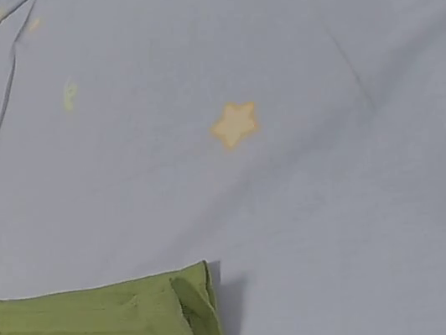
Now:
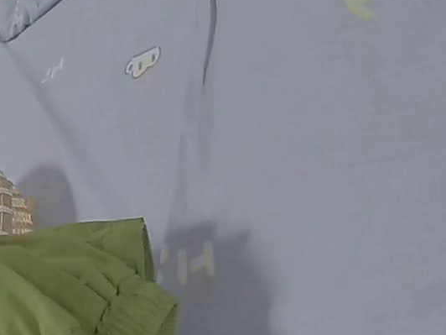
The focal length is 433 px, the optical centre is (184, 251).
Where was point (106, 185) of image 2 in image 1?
out of view
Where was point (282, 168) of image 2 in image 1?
[11, 218]
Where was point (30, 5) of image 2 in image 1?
out of view
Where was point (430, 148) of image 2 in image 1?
[72, 199]
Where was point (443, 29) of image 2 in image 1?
[100, 113]
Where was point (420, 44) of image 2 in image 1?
[86, 125]
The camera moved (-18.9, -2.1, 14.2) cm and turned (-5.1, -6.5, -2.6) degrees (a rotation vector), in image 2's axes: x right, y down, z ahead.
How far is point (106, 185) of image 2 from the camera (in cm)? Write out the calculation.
Same point in image 1: out of view, so can't triangulate
Estimated depth ≈ 41.8 cm
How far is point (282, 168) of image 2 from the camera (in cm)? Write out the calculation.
Same point in image 1: (11, 218)
Lens distortion: too large to triangulate
Estimated depth ≈ 28.5 cm
